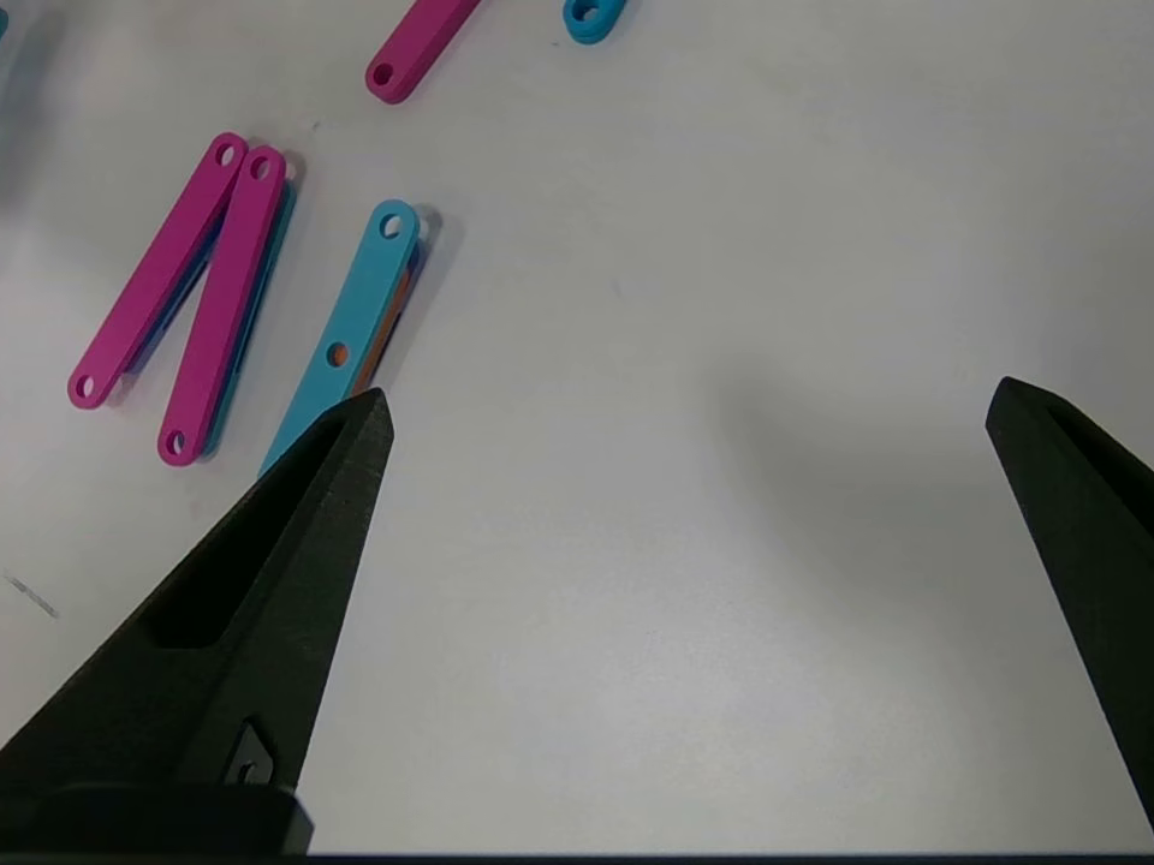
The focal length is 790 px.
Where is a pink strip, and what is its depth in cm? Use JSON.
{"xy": [194, 218], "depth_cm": 31.1}
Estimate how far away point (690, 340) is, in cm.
25.3
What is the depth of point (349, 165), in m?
0.31
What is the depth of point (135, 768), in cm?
6.4
